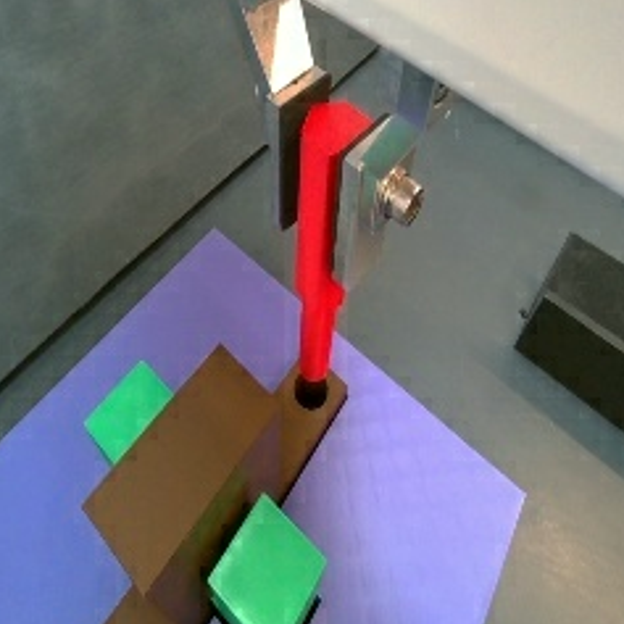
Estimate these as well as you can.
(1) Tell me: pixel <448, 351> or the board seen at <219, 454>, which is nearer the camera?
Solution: the board seen at <219, 454>
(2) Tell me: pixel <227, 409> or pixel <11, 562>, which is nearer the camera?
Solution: pixel <227, 409>
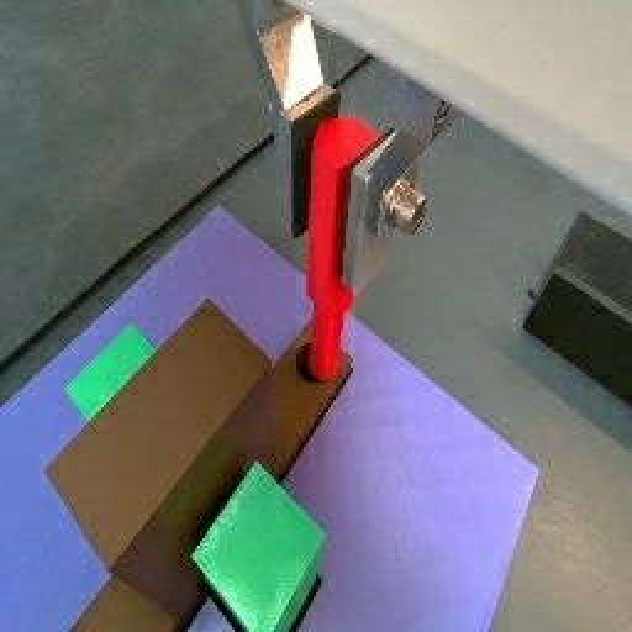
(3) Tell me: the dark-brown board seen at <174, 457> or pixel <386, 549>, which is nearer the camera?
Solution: the dark-brown board seen at <174, 457>
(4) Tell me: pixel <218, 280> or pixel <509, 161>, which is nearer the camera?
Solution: pixel <218, 280>
